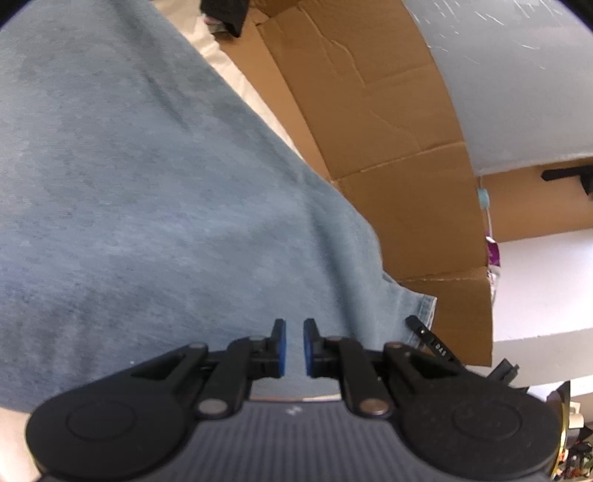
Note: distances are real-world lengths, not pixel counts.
1. What's the straight distance from pixel (400, 110) over to pixel (353, 393)?
Straight line: 38.8 cm.
2. Give me the range from the camera to pixel (400, 110).
Depth: 33.5 cm.
3. Quick sanity check: pixel (129, 288) more than 5 cm out from the camera?
yes
4. Camera-to-pixel (347, 88) range?
Close to 34.1 cm.
5. Is pixel (296, 73) nearer the camera than pixel (341, 187) is?
yes
